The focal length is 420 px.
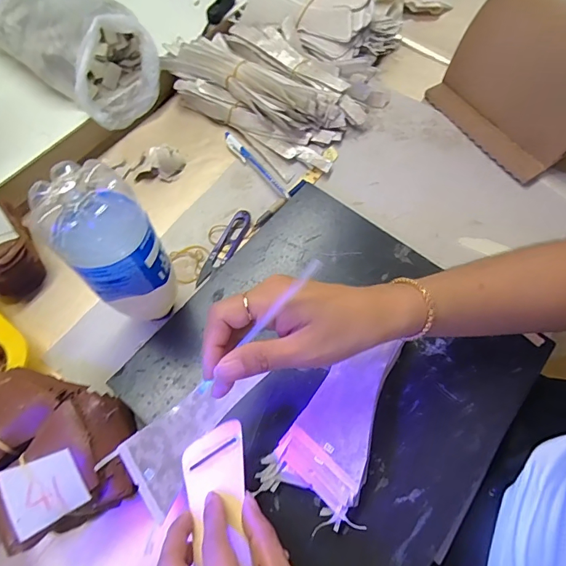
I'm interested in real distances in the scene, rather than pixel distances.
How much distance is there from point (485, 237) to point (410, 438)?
0.25m

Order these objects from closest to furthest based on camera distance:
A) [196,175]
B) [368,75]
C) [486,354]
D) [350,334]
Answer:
[350,334] < [486,354] < [196,175] < [368,75]

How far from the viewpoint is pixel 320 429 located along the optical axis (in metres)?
0.34

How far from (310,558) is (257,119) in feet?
1.52

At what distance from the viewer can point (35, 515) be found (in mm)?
294

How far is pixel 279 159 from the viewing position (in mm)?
520

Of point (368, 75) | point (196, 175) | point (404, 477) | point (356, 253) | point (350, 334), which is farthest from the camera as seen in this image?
point (368, 75)

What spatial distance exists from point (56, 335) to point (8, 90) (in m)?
0.33

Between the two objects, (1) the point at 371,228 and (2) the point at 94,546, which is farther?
(1) the point at 371,228

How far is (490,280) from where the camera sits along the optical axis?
0.31 m

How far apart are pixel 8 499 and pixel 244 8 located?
637mm

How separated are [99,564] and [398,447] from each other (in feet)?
0.88

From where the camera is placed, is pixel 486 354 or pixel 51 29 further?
pixel 51 29

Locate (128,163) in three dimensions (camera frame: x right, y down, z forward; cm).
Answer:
(-19.2, -14.9, 52.2)

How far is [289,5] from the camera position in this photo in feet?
1.87

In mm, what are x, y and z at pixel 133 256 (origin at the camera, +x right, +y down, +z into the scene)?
(-106, -19, 300)

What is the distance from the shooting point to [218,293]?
42.7cm

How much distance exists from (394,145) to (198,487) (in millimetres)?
448

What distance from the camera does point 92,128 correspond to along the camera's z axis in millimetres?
507

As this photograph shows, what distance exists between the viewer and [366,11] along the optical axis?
539 millimetres

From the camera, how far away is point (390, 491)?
355mm

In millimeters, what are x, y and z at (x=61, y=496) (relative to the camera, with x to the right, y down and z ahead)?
(-155, 149, 298)

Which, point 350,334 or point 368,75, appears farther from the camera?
point 368,75
